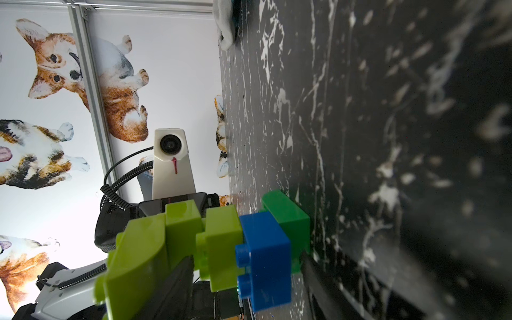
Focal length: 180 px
1. Between the square lime brick seen at (184, 223) and the blue brick seen at (264, 255), which would max() with key set to pixel x return, the square lime brick seen at (184, 223) or the blue brick seen at (264, 255)?
the blue brick
2. If the blue brick seen at (264, 255) should be pushed toward the square lime brick seen at (184, 223), do the fingers go on its right or left side in the camera image?
right
